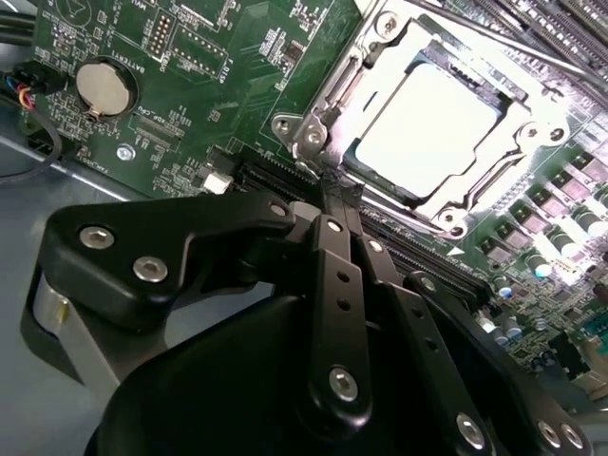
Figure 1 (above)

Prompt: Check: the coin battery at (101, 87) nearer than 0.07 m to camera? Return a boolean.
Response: False

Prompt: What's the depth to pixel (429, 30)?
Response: 0.125 m

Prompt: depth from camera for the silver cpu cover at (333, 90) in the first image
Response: 0.138 m

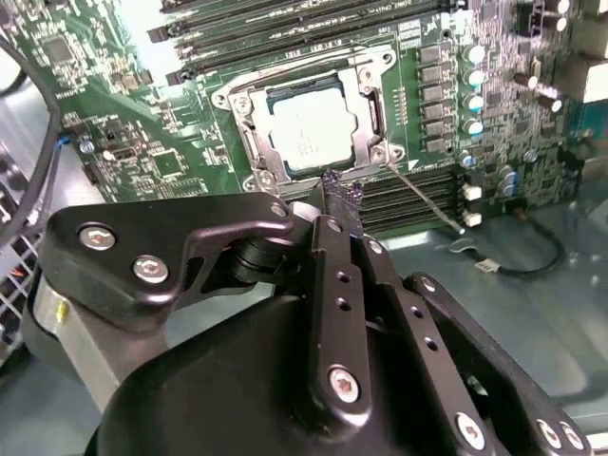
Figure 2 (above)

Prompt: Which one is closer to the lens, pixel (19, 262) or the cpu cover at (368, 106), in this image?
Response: The cpu cover at (368, 106)

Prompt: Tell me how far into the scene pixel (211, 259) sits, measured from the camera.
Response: 0.098 m

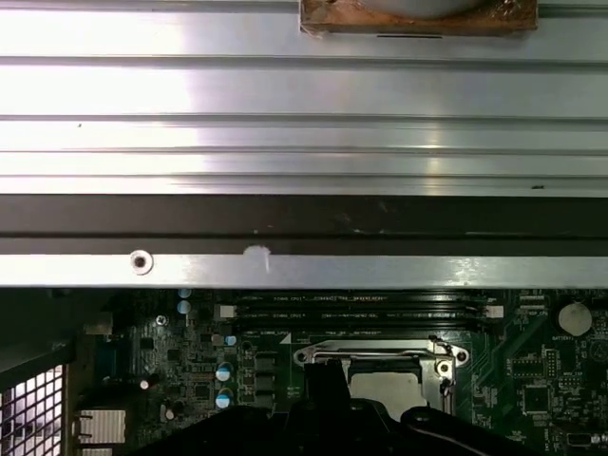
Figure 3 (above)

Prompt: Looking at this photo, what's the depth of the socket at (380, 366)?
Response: 0.214 m

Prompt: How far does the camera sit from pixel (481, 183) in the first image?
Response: 0.157 m

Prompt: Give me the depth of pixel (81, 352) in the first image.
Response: 0.069 m

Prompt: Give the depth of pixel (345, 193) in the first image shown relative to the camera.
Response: 0.152 m

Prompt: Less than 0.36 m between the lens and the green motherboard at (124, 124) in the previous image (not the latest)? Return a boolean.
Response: True

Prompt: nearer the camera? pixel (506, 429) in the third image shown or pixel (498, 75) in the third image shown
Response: Pixel (506, 429) in the third image shown

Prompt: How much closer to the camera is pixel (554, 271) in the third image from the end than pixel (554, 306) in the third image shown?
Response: 0.037 m

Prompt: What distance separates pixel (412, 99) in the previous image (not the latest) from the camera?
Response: 0.213 m

